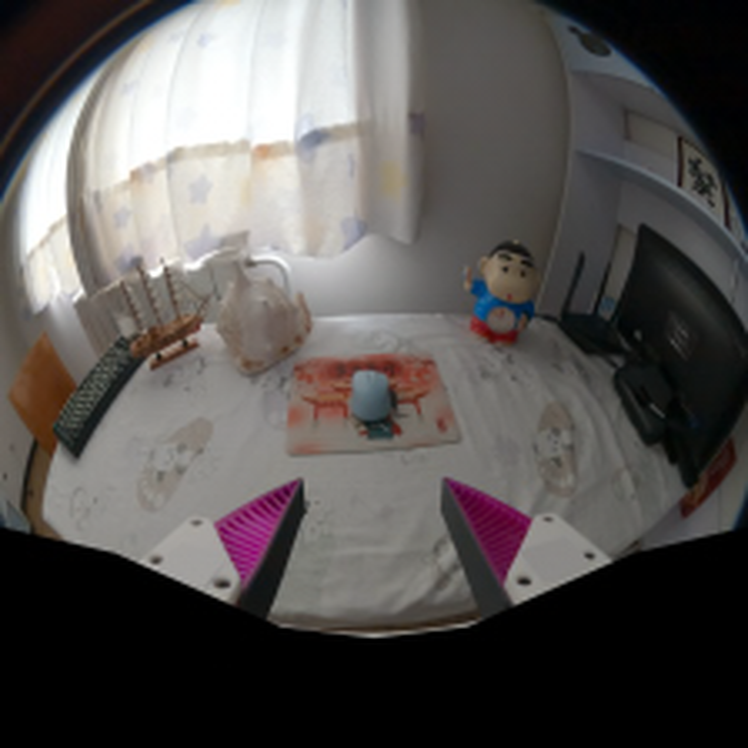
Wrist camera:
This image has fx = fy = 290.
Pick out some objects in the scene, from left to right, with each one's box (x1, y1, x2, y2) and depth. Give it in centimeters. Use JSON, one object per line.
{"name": "wooden model sailboat", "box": [120, 260, 210, 371], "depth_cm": 48.3}
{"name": "red mouse pad", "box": [287, 354, 461, 454], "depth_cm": 44.3}
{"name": "light blue computer mouse", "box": [351, 371, 394, 421], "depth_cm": 43.4}
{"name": "cartoon boy figurine", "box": [464, 240, 538, 344], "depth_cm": 50.3}

